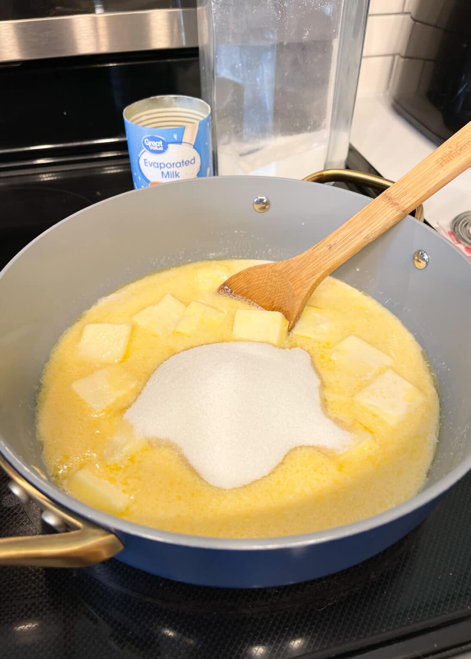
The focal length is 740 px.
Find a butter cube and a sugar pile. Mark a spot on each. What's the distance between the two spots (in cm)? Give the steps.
Butter cube: pixel (390, 397), depth ≈ 50.5 cm
Sugar pile: pixel (235, 409), depth ≈ 47.9 cm
Gap across the image ≈ 10.6 cm
Depth gap = 50.5 - 47.9 = 2.6 cm
Total distance = √(gap across the image² + depth gap²) = √(10.6² + 2.6²) = 10.9 cm
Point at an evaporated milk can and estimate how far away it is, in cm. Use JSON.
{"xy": [168, 139], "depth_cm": 56.8}
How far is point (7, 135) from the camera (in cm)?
68.8
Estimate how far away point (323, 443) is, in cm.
47.3
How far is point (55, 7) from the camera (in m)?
0.610
